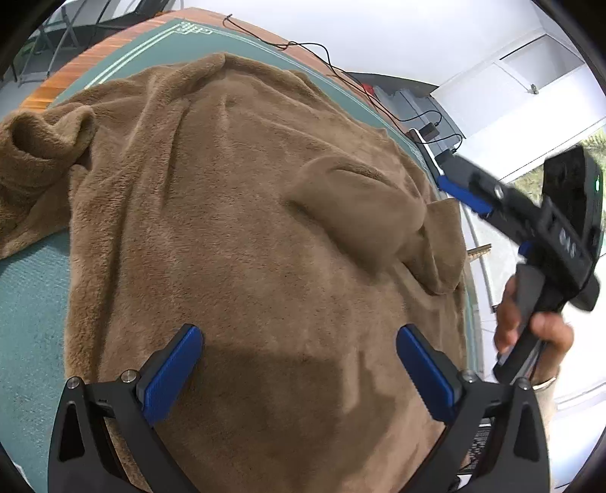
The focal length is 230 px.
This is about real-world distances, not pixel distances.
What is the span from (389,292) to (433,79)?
2341 mm

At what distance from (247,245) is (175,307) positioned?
6.0 cm

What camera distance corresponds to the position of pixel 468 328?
1.248 ft

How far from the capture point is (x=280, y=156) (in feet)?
0.621

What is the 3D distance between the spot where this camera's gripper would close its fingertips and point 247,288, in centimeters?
3.5

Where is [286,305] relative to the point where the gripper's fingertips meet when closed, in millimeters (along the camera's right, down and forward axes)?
(-8, -4, 15)

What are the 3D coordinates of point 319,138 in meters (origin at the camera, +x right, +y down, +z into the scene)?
(0.024, -0.134, 0.239)

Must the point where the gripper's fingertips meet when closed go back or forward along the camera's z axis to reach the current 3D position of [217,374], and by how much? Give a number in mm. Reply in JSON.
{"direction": "back", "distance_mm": 25}

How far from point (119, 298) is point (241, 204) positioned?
9.8cm

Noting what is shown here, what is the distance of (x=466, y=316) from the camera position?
1.261 ft

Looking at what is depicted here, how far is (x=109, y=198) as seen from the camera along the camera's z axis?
3.53 inches

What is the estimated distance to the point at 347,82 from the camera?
1.663 ft

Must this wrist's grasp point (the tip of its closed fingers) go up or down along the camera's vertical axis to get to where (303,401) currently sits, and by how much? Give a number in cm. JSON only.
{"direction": "down", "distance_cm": 5.5}

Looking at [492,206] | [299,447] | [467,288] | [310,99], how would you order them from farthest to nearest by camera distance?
[467,288], [310,99], [492,206], [299,447]

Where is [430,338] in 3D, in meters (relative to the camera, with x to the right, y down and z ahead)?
(0.159, 0.097, 0.235)

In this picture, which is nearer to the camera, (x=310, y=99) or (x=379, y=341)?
(x=379, y=341)

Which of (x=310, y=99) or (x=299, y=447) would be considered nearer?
(x=299, y=447)

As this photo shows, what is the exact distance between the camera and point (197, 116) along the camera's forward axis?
5.90 inches

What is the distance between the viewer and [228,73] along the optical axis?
0.194 m

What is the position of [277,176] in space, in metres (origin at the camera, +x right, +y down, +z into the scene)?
(-0.017, -0.066, 0.180)

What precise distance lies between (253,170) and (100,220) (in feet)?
0.380

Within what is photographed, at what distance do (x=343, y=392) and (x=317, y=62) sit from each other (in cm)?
69.1

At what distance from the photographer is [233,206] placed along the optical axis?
148mm

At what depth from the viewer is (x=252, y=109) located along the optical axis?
194 mm

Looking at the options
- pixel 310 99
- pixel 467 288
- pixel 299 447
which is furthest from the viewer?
pixel 467 288

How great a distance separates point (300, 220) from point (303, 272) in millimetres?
43

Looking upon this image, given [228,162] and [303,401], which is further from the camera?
[228,162]
